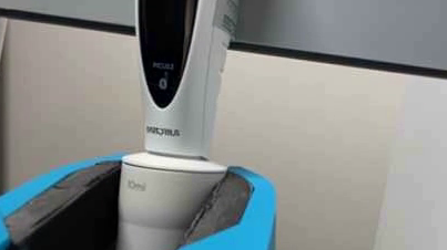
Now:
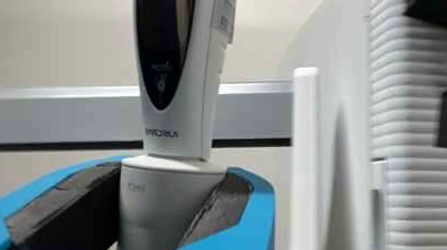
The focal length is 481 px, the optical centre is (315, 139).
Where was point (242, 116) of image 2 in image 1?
out of view
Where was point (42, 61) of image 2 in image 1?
out of view
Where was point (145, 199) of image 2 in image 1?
moved
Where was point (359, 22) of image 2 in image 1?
out of view
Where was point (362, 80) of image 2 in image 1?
out of view
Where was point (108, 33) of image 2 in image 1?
out of view
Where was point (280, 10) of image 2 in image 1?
out of view
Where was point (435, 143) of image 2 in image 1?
out of view
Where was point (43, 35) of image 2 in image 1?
out of view
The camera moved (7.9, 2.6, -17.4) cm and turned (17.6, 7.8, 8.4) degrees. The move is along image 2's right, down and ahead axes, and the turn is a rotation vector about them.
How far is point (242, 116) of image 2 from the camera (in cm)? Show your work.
Same point in image 1: out of view, so can't triangulate
Depth ≈ 36.4 cm
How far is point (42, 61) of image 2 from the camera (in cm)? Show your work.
Same point in image 1: out of view, so can't triangulate
Depth ≈ 108.4 cm
